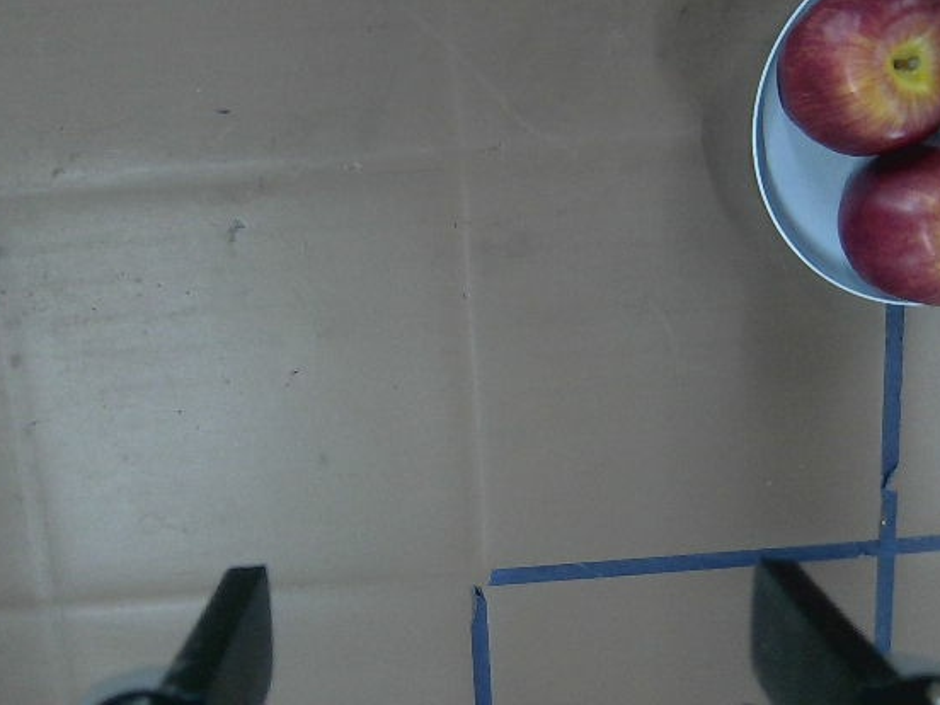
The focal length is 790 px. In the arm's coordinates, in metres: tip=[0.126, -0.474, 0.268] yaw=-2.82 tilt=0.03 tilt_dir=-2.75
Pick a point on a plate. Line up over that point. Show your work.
Plate: pixel (802, 176)
Spot straight below the gripper: (461, 354)
Gap right in the image ≈ 0.177 m
Gap up in the image ≈ 0.092 m
Image right, in the arm's axes = (cos(yaw), sin(yaw)) = (cos(-2.82), sin(-2.82)) = (-0.949, -0.316)
Image up, in the arm's axes = (-sin(yaw), cos(yaw)) = (0.316, -0.949)
Move = gap right × image right + gap up × image up = 0.177 × (-0.949, -0.316) + 0.092 × (0.316, -0.949) = (-0.139, -0.143) m
New position = tip + move = (0.126, -0.474) + (-0.139, -0.143) = (-0.013, -0.617) m
Length of the move = √((-0.139)² + (-0.143)²) = 0.199 m
Lined up already (within 0.02 m)? 0.199 ≥ 0.02, so no
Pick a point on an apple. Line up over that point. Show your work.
Apple: pixel (877, 62)
Spot straight below the gripper: (461, 354)
Gap right in the image ≈ 0.178 m
Gap up in the image ≈ 0.137 m
Image right, in the arm's axes = (cos(yaw), sin(yaw)) = (cos(-2.82), sin(-2.82)) = (-0.949, -0.316)
Image up, in the arm's axes = (-sin(yaw), cos(yaw)) = (0.316, -0.949)
Move = gap right × image right + gap up × image up = 0.178 × (-0.949, -0.316) + 0.137 × (0.316, -0.949) = (-0.126, -0.186) m
New position = tip + move = (0.126, -0.474) + (-0.126, -0.186) = (0.000, -0.660) m
Length of the move = √((-0.126)² + (-0.186)²) = 0.225 m
Lined up already (within 0.02 m)? 0.225 ≥ 0.02, so no
